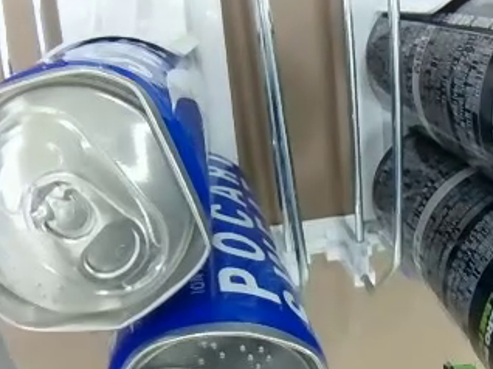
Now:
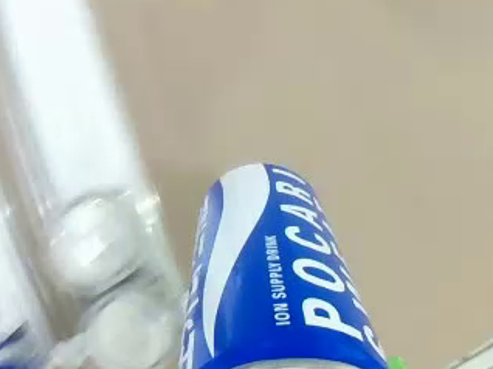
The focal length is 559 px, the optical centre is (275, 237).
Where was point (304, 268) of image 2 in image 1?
moved
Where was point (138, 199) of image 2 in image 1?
hidden
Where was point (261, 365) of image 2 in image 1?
moved
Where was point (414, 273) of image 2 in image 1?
out of view
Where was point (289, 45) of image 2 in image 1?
out of view
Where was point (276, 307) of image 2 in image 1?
moved
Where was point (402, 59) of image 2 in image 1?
out of view
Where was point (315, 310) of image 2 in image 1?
moved
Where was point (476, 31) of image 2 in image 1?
out of view
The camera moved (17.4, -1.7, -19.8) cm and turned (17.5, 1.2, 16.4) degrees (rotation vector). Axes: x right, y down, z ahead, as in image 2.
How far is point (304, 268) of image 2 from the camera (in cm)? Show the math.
Same point in image 1: it moved, so can't triangulate
Depth by eye: about 14.5 cm
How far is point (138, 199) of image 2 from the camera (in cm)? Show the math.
Same point in image 1: hidden, so can't triangulate
Depth by eye: about 44.9 cm
